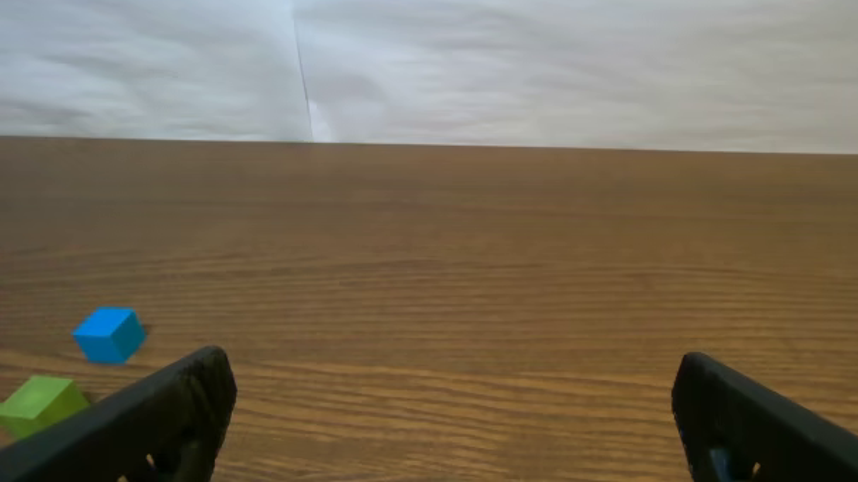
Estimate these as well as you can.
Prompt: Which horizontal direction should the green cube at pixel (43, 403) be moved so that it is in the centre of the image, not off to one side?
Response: Right

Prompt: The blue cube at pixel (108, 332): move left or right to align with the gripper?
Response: Right

